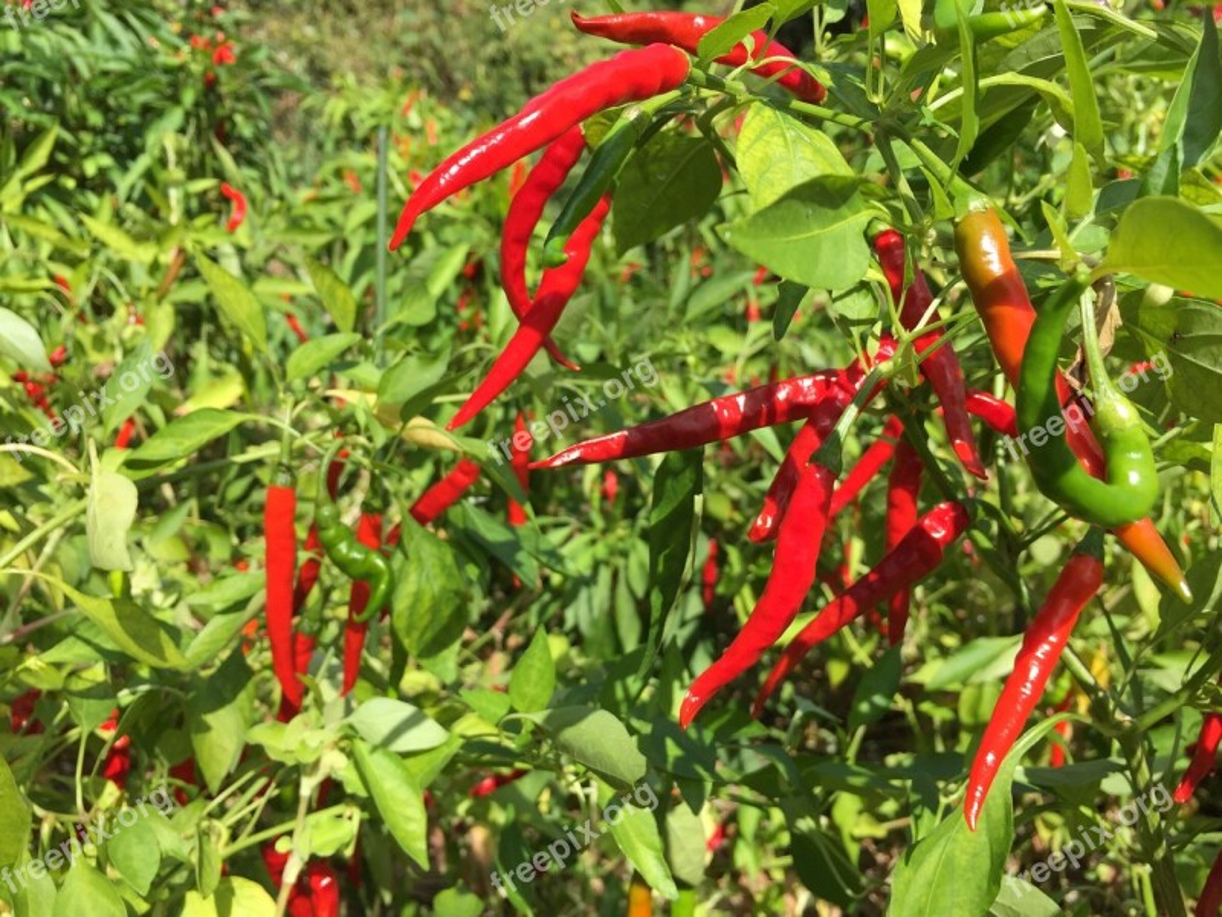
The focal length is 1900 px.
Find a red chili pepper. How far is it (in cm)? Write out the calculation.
Pixel: (711, 419)
Opposite edges: (533, 468), (842, 382)
Size in pixels = sqrt((842 - 533)^2 + (468 - 382)^2) = 321 px
Physical size: about 9.7 cm
Distance from the camera = focal length * physical size / size in pixels = 1900 * 9.7 / 321 = 57.4 cm
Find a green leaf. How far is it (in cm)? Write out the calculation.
Pixel: (669, 540)
Opposite edges: (646, 671), (688, 450)
Size in pixels = sqrt((688 - 646)^2 + (671 - 450)^2) = 225 px
Physical size: about 7.2 cm
Distance from the camera = focal length * physical size / size in pixels = 1900 * 7.2 / 225 = 60.8 cm
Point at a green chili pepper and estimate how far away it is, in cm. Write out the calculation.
Pixel: (1106, 419)
Opposite edges: (1045, 306), (1115, 526)
Size in pixels = sqrt((1115 - 1045)^2 + (526 - 306)^2) = 231 px
Physical size: about 5.6 cm
Distance from the camera = focal length * physical size / size in pixels = 1900 * 5.6 / 231 = 46.1 cm
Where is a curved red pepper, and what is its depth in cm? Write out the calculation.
Pixel: (549, 121)
Opposite edges: (390, 246), (680, 51)
Size in pixels = sqrt((680 - 390)^2 + (246 - 51)^2) = 349 px
Physical size: about 9.3 cm
Distance from the camera = focal length * physical size / size in pixels = 1900 * 9.3 / 349 = 50.6 cm
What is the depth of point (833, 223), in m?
0.47
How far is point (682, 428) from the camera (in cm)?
57.6
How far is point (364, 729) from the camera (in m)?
0.71
